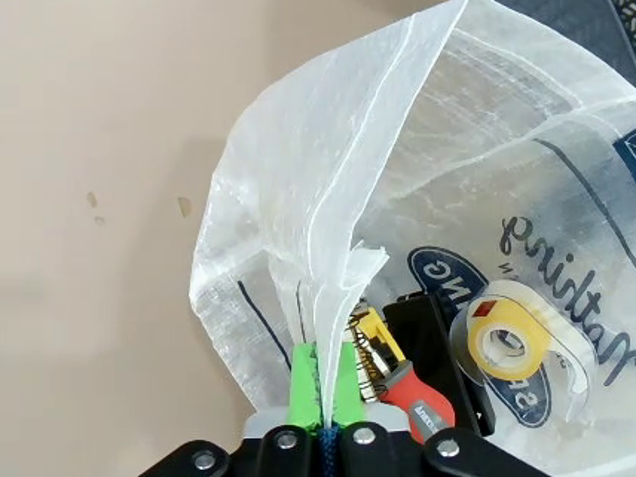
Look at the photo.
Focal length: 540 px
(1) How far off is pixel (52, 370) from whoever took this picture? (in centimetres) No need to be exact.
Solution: 30 cm from the camera.
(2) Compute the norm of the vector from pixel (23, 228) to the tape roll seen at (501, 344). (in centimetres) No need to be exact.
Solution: I get 29 cm.
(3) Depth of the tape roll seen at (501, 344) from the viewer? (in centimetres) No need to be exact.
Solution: It's 25 cm away.
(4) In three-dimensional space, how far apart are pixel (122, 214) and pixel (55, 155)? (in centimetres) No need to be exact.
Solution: My estimate is 6 cm.
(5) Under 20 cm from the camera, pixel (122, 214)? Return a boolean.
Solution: False
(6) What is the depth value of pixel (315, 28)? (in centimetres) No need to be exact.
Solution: It's 40 cm away.
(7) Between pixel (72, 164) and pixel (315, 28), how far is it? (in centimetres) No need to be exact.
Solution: Best guess: 21 cm.
